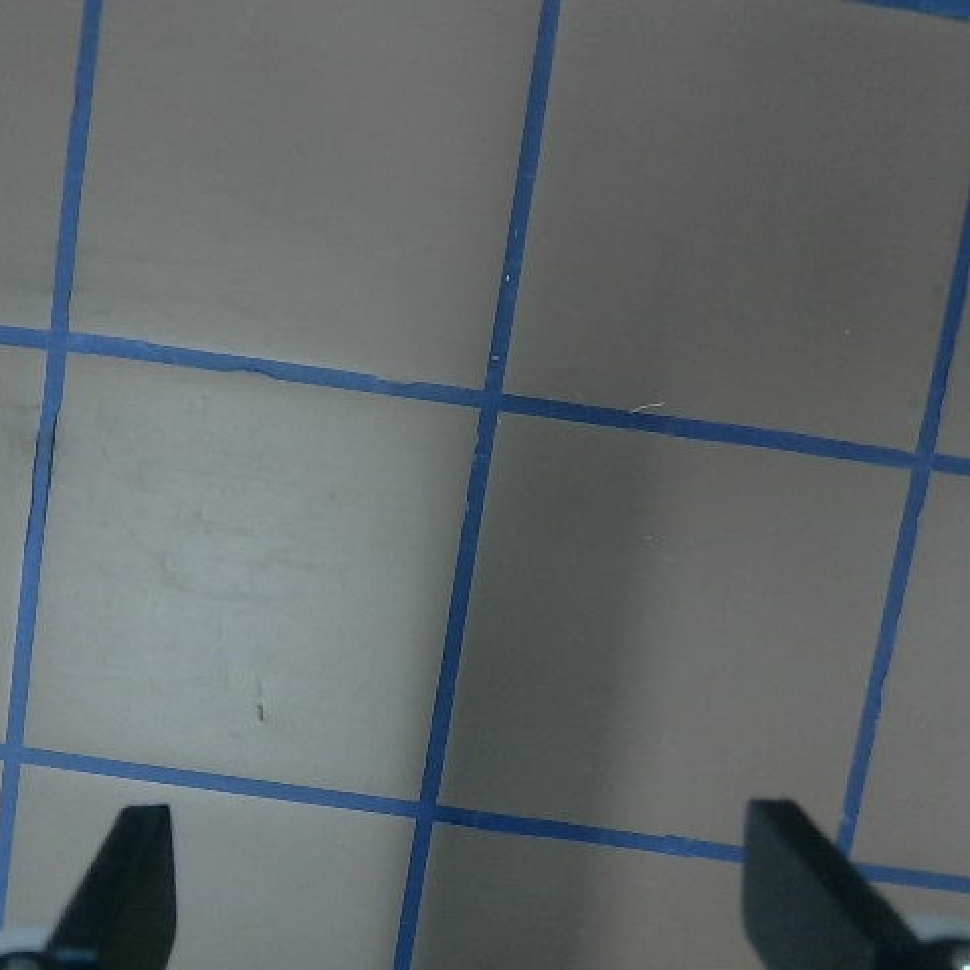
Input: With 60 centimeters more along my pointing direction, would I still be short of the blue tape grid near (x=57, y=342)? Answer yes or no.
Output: no
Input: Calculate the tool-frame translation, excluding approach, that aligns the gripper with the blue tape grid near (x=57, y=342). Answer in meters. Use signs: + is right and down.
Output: (-0.190, -0.100)
